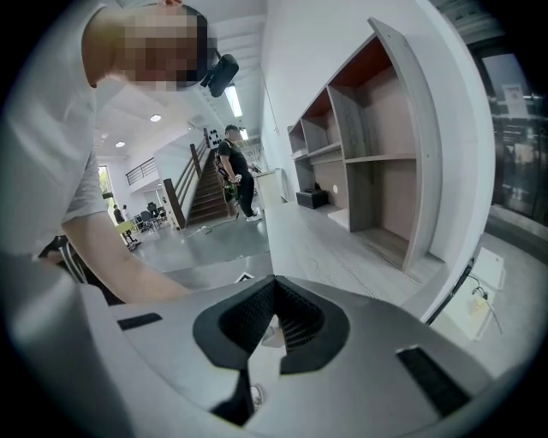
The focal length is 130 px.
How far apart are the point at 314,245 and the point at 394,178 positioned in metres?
0.368

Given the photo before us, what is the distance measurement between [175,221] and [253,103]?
368.0 cm

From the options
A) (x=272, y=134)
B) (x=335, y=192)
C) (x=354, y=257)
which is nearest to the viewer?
(x=354, y=257)

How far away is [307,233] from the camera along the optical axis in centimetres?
55.8

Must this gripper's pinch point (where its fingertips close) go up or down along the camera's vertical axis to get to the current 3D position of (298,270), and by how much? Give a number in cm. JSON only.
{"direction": "down", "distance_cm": 11.8}

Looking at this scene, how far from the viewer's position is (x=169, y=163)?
9.042 ft

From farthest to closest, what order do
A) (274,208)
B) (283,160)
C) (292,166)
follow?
(283,160)
(292,166)
(274,208)

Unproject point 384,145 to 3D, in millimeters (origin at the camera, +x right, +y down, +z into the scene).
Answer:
(360, -224, 329)

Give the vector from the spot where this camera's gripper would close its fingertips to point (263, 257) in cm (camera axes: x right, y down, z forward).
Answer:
(-14.0, 41.4, 119.9)

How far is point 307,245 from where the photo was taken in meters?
0.472

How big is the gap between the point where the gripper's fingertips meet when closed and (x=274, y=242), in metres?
0.447

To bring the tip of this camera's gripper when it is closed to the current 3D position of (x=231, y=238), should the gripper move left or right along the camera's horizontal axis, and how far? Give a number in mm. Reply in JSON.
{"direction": "left", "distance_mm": 686}

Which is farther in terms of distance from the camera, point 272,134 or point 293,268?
point 272,134

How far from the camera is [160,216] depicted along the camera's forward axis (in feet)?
12.621

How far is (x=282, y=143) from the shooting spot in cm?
173.1

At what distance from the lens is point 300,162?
0.980 meters

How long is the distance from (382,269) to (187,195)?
4.231 meters

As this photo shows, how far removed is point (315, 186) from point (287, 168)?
1.063m

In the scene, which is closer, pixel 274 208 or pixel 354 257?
pixel 354 257

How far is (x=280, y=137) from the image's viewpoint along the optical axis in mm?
1744

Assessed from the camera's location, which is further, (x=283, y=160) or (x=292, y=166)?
(x=283, y=160)

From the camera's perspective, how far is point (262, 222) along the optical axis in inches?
86.10

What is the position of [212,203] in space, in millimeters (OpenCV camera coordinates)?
(-1759, -259, 3293)

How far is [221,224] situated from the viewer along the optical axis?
8.500ft

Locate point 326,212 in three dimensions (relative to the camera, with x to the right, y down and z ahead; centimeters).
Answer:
(29.0, 0.0, 73.1)

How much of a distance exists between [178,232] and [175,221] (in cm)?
33.1

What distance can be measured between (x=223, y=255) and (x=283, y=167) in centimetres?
164.1
